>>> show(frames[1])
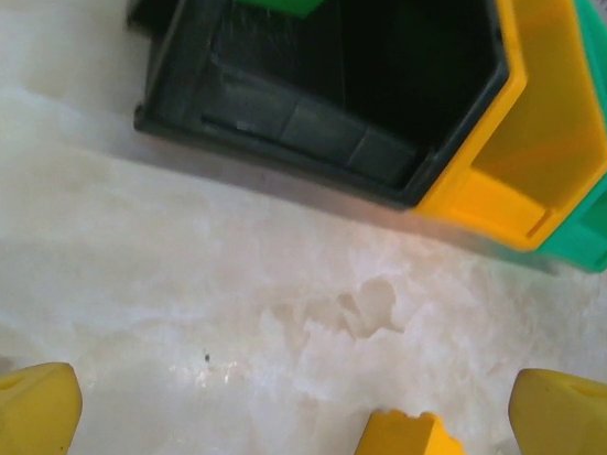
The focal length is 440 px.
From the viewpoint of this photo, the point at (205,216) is 15.6 centimetres away.
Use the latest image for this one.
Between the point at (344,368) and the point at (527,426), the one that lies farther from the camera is the point at (344,368).
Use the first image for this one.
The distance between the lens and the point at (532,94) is 27.3 centimetres.
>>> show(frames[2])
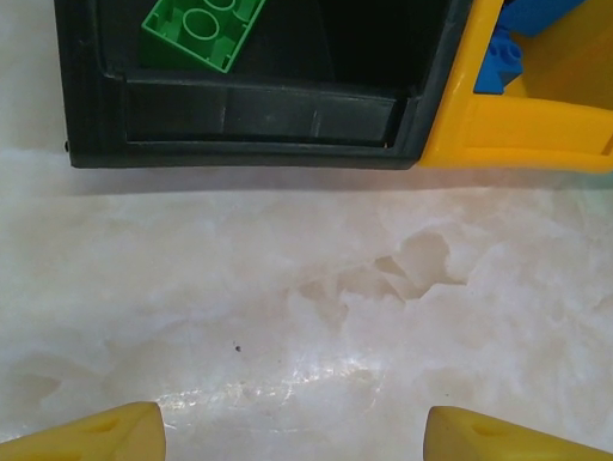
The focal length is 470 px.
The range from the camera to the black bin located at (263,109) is 15.1 centimetres.
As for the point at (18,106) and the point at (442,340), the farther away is the point at (442,340).
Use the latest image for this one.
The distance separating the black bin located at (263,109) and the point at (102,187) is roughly 6.2 centimetres.
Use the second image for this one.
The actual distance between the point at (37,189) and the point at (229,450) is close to 10.6 centimetres.
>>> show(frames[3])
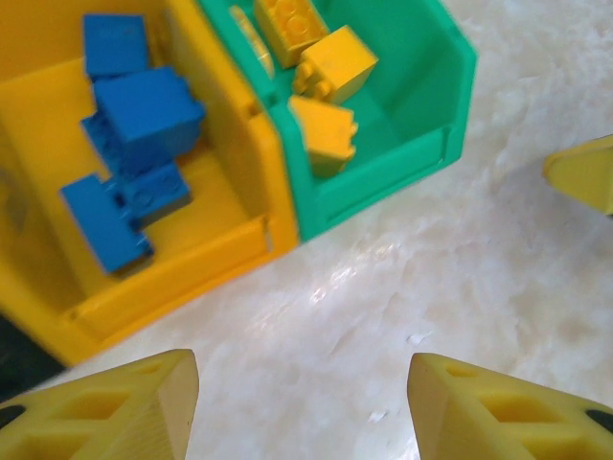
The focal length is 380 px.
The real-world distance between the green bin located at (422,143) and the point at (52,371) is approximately 21.7 centimetres.
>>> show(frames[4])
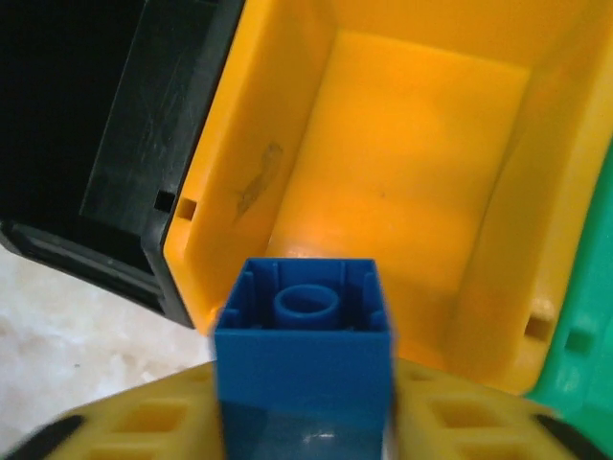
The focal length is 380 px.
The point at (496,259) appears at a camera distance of 14.1 centimetres.
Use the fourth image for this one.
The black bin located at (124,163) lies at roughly 22.3 centimetres from the camera.
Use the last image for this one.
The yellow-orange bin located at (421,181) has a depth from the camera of 18.6 centimetres.
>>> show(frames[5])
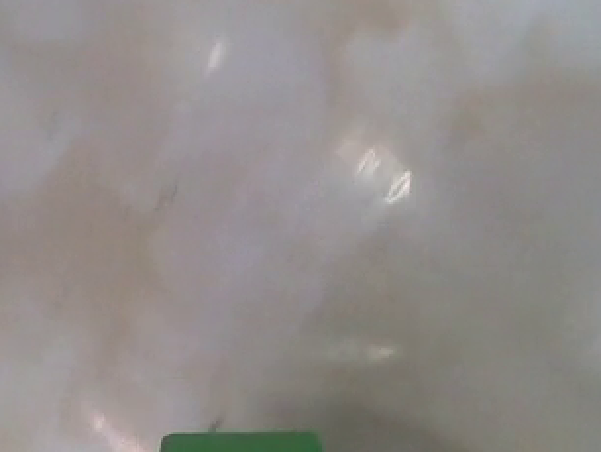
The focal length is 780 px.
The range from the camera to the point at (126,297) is 12.1 centimetres.
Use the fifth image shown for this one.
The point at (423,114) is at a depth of 10.9 centimetres.
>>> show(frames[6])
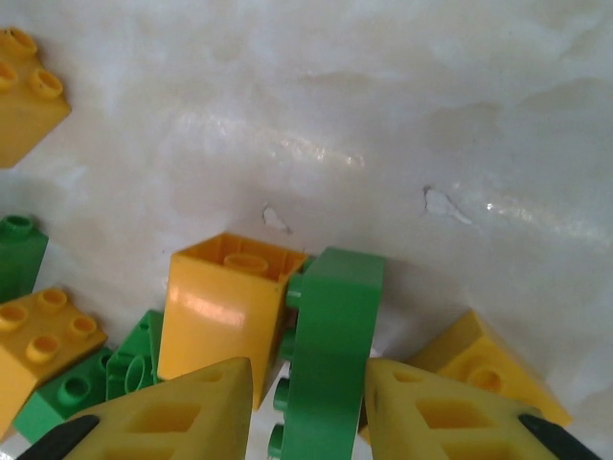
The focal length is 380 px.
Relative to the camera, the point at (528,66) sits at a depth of 10.0 centimetres.
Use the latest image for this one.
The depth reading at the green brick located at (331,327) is 9.1 centimetres.
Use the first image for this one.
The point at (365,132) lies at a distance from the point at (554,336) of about 27.0 centimetres.
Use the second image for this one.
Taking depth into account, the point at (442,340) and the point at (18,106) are 18.1 centimetres apart.
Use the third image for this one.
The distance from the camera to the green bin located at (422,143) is 21.8 centimetres.
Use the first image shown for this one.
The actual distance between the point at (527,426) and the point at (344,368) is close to 9.9 centimetres.
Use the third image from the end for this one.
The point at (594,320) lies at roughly 10.0 centimetres from the camera.
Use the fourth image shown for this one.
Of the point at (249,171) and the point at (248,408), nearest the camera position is the point at (248,408).
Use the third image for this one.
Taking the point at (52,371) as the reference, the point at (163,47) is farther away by 6.2 centimetres.
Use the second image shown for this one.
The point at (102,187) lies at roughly 16.0 centimetres from the camera.
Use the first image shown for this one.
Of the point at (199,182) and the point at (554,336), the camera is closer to the point at (199,182).
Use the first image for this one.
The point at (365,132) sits 15.6 centimetres from the camera.
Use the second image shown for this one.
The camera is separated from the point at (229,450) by 14.7 centimetres.
